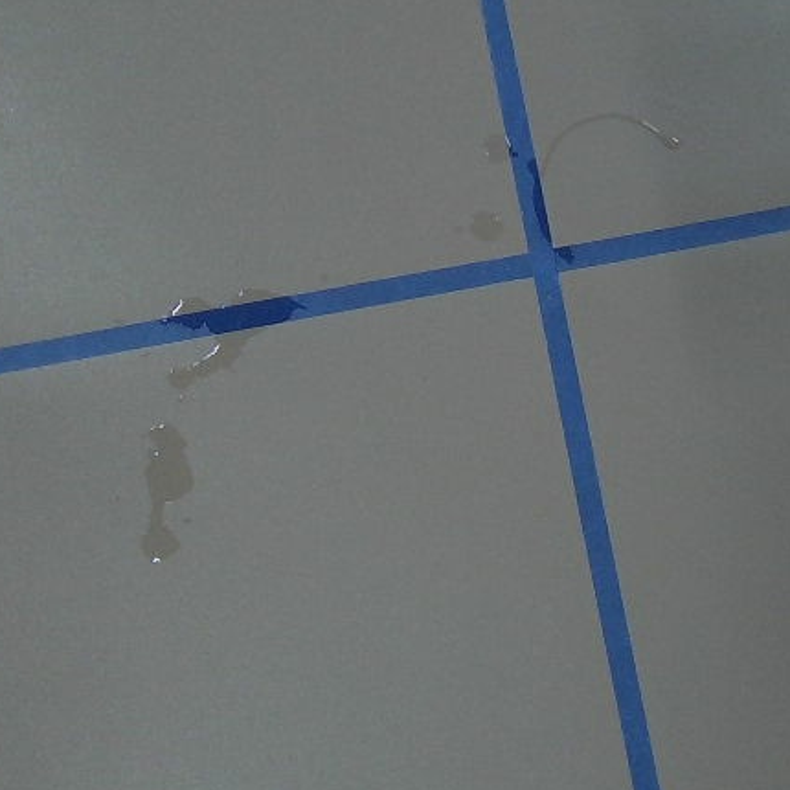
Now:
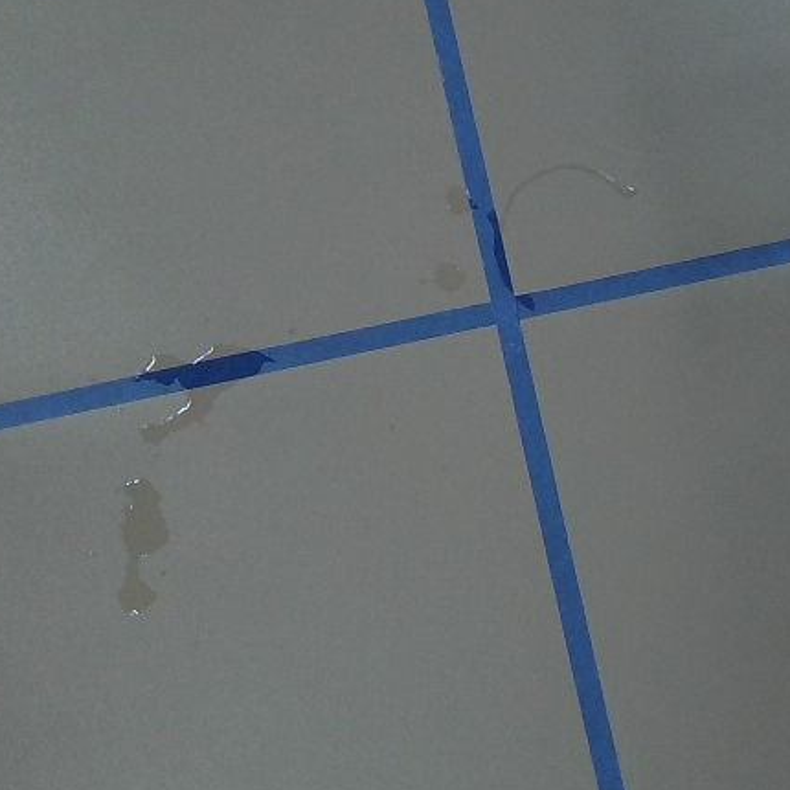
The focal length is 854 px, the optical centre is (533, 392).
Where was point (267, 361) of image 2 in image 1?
[297, 307]
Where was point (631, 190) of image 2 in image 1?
[676, 141]
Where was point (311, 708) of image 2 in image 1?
[335, 662]
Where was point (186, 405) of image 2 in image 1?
[214, 350]
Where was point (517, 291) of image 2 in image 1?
[556, 243]
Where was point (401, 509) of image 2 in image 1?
[431, 463]
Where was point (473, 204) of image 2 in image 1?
[513, 152]
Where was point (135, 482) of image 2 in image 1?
[160, 427]
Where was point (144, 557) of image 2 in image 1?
[168, 504]
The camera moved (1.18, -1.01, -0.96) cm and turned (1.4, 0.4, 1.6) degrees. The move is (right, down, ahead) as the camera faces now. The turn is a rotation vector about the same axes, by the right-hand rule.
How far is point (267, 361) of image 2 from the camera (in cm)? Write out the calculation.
Same point in image 1: (297, 307)
Lens distortion: small
Corrected for the turn = (297, 307) rotated by (-1.4, -0.4, -1.6) degrees = (289, 335)
Shift in y = 335 - 361 = -26 px
Pixels from centre = 335 - 392 = -57 px
Depth = (focal length * move down - pixels from centre * move ahead) / shift = (854 * (-1.01) - (-57) * (-0.96)) / (-26) = (-862.54 - 54.72) / (-26) = -917.26 / (-26) = 35.3 cm
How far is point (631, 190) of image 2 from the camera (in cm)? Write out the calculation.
Same point in image 1: (676, 141)
Lens distortion: small
Corrected for the turn = (676, 141) rotated by (-1.4, -0.4, -1.6) degrees = (662, 160)
Shift in x = 662 - 631 = 31 px
Pixels from centre = 662 - 533 = 129 px
Depth = (focal length * move right - pixels from centre * move ahead) / shift = (854 * 1.18 - 129 * (-0.96)) / 31 = (1007.72 - (-123.84)) / 31 = 1131.56 / 31 = 36.5 cm
